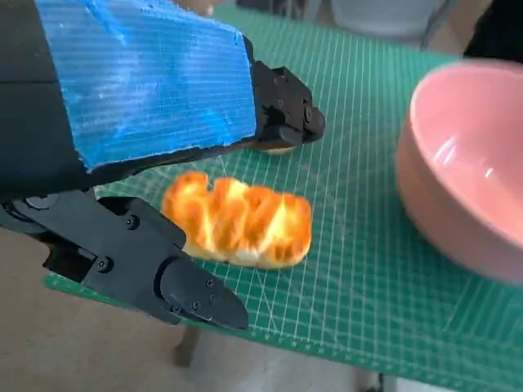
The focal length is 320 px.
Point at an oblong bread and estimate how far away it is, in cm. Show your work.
Location: (236, 219)
Edge pixels: (161, 207), (311, 236)
Apparent size = sqrt((311 - 161)**2 + (236 - 207)**2) = 153 px
Physical size ~ 10.2 cm
Depth = focal length * physical size / apparent size = 320 * 10.2 / 153 = 21.3 cm
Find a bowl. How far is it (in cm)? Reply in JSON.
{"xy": [469, 162], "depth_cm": 31.3}
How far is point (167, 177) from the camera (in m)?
0.28
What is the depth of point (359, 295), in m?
0.24
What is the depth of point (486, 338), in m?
0.23
